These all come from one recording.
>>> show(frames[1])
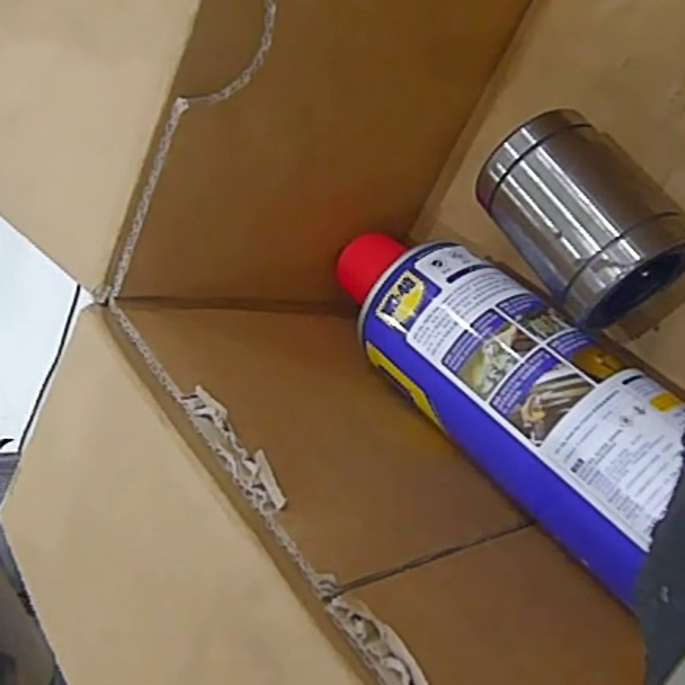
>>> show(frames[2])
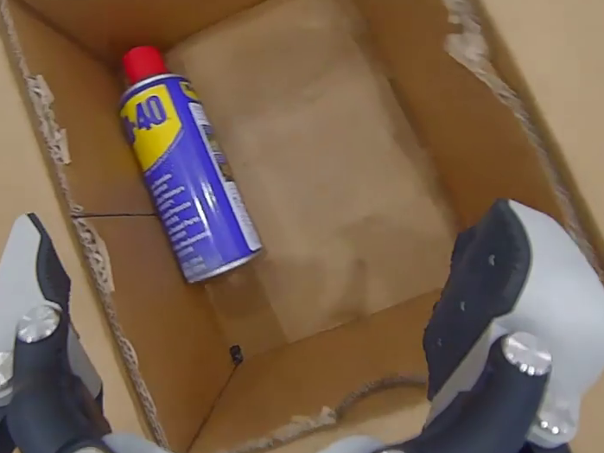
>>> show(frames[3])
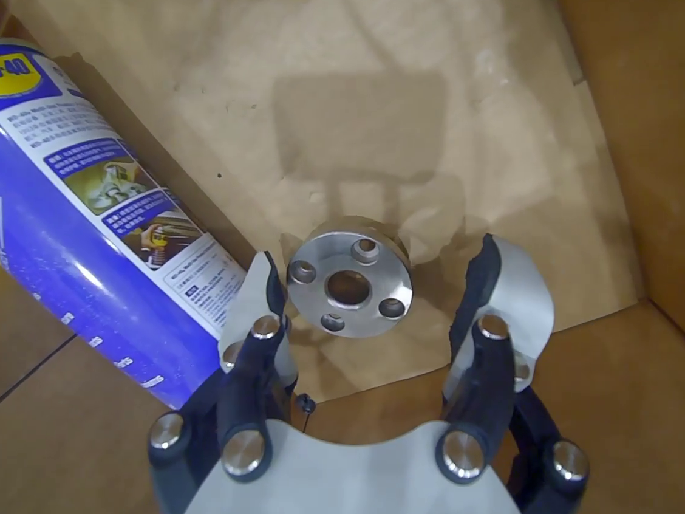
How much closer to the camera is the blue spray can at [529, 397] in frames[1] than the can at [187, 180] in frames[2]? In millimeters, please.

51 millimetres.

